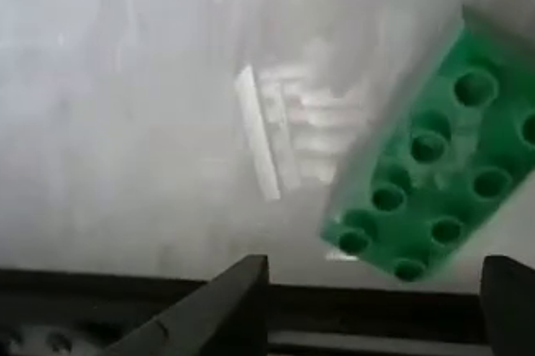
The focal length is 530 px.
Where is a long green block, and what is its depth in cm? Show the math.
Position in the image: (455, 169)
Endpoints: (395, 115), (507, 198)
Span in pixels = sqrt((507 - 395)**2 + (198 - 115)**2) = 139 px
Real span ~ 3.4 cm
Depth = focal length * real span / span in pixels = 530 * 3.4 / 139 = 13.0 cm
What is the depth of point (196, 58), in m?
0.144
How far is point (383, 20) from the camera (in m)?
0.129
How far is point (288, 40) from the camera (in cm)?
13.7
